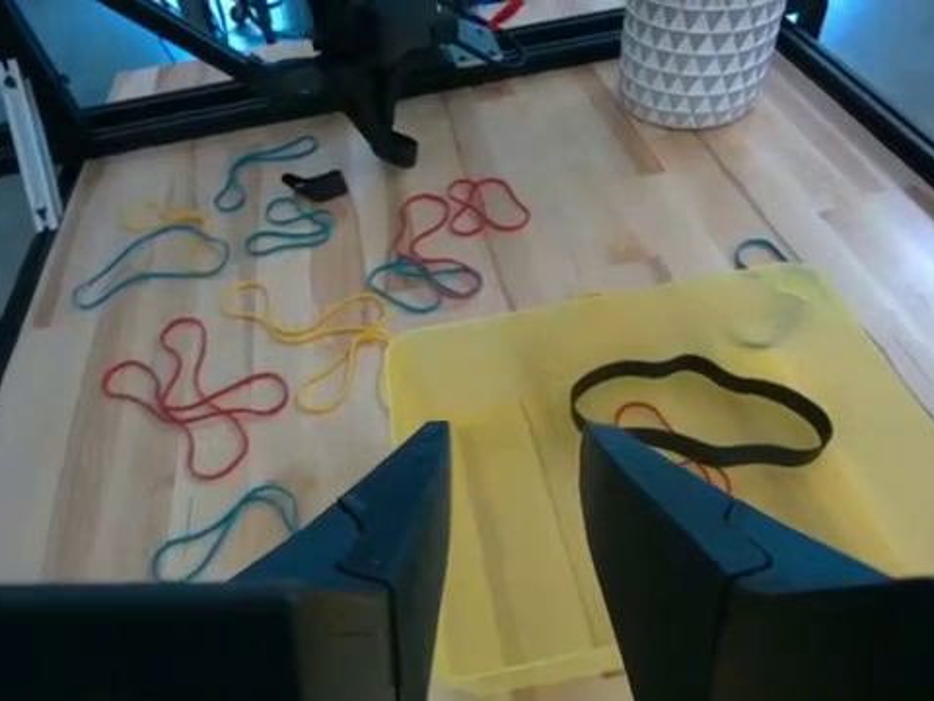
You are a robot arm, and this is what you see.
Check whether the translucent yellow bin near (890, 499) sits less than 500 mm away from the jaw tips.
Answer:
yes
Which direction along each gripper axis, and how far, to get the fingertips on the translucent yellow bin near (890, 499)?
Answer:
208 mm right / 132 mm down / 181 mm forward
